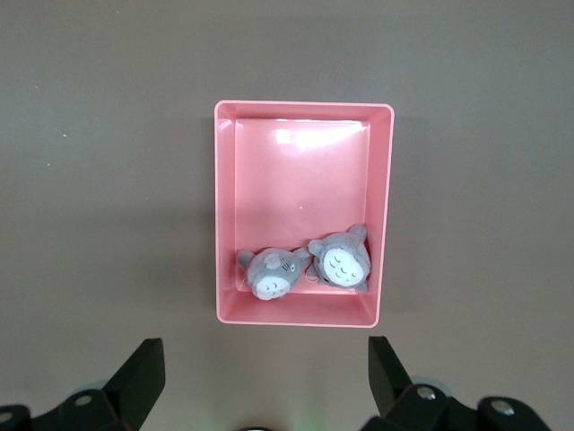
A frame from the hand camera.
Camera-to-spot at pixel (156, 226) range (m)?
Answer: 0.60
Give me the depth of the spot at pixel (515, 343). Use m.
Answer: 0.62
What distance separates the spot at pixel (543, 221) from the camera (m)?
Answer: 0.58
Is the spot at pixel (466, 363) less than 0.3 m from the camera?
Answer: no
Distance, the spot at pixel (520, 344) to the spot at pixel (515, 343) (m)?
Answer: 0.01
